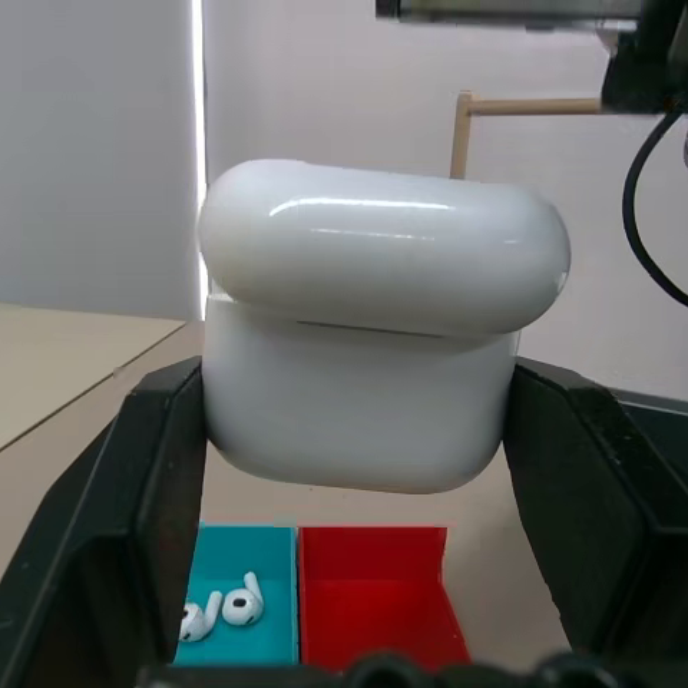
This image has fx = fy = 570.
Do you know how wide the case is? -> 4.8 cm
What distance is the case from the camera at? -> 7.8 cm
